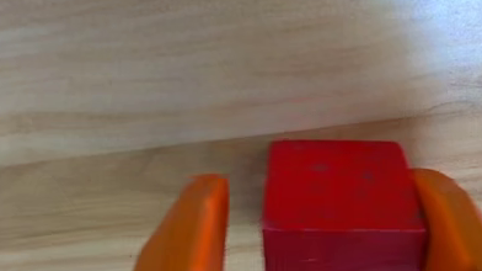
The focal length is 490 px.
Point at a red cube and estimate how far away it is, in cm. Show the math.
Location: (342, 217)
Edge pixels: (262, 228), (426, 228)
Size in pixels = 426 - 262 = 164 px
True size ≈ 3.9 cm
Distance = focal length · true size / size in pixels = 490 · 3.9 / 164 = 11.7 cm
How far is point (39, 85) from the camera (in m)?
0.14
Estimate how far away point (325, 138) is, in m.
0.15
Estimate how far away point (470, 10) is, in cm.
12.4
